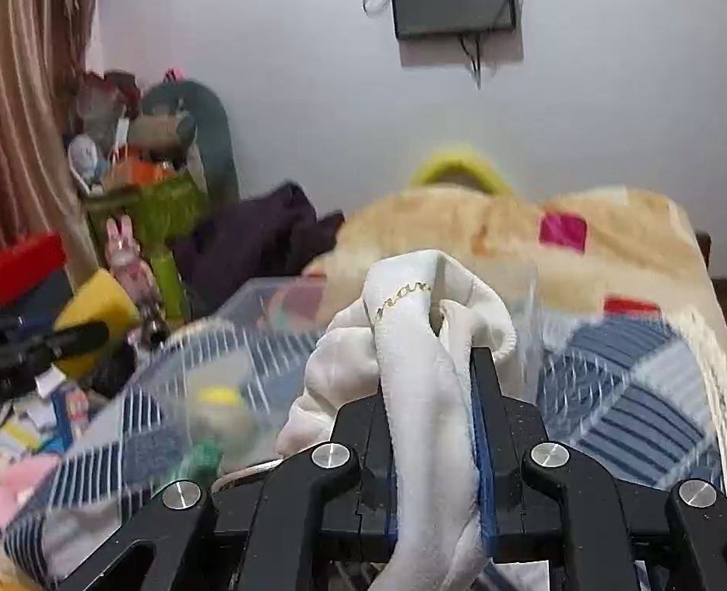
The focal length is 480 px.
Looking through the camera, the point at (218, 142) is about 178.1 centimetres away.
The camera sees the point at (674, 149) at a depth of 131.6 centimetres.
Comparing the point at (648, 142) and the point at (638, 397), the smaller distance from the camera belongs to the point at (638, 397).
The point at (419, 435) and the point at (405, 360) sit about 2.0 centimetres from each other.
distance from the point at (674, 149) to the point at (115, 304) is roughly 165.9 centimetres
